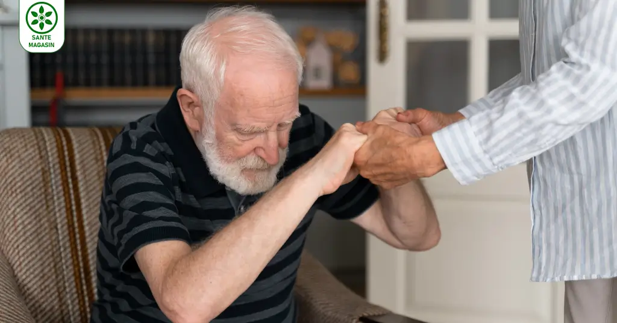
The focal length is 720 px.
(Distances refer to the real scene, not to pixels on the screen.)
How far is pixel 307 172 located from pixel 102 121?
2639mm

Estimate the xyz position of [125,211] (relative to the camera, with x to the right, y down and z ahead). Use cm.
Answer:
(-31, 9, 124)

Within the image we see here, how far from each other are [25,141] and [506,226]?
1564 mm

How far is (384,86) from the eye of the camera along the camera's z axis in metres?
2.52

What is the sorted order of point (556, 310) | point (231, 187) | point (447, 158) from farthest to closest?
point (556, 310) → point (231, 187) → point (447, 158)

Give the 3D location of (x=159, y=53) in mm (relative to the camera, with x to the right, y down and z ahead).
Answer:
(-697, -505, 3385)

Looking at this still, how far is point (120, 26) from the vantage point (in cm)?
355

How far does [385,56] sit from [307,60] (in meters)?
1.08

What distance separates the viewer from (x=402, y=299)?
2.59 metres

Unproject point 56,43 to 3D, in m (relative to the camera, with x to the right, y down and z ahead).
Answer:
(-0.78, -0.37, 2.23)

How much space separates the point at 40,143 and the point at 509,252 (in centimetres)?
156

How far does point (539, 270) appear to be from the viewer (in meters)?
1.24

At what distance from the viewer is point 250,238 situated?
1.13 meters

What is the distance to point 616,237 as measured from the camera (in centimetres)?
116

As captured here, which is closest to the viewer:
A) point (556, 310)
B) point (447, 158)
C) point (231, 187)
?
point (447, 158)

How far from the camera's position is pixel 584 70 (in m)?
1.07

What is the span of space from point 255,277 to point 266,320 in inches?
12.4

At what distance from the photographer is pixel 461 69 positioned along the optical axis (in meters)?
2.50

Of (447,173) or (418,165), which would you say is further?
(447,173)

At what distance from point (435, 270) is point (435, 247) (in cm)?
9

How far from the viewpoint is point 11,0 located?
2.54 m

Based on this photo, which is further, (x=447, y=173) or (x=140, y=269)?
(x=447, y=173)

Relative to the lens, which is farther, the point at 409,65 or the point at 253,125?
the point at 409,65
